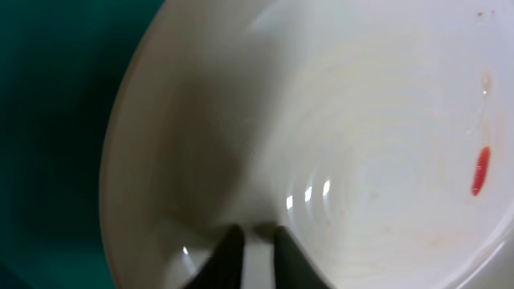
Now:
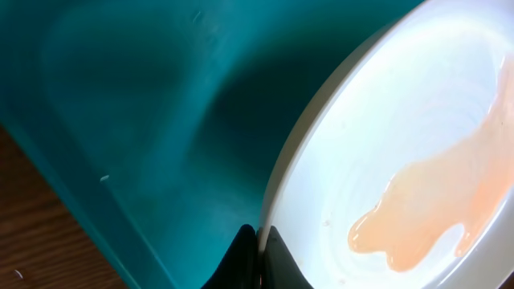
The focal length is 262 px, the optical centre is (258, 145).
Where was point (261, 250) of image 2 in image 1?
on the gripper
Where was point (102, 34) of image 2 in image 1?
out of view
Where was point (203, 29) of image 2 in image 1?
out of view
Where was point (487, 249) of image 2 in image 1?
out of view
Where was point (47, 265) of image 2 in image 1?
out of view
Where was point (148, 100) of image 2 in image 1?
out of view
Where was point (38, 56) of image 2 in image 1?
out of view
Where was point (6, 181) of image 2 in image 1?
out of view
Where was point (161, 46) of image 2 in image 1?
out of view
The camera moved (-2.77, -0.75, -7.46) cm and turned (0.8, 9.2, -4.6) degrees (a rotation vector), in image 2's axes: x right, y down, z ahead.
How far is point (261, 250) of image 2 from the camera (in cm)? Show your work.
Match in image 1: it moves with the camera, so can't triangulate
Depth ≈ 7.7 cm
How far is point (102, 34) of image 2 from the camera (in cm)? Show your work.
Match in image 1: out of view, so can't triangulate
Depth ≈ 11.3 cm
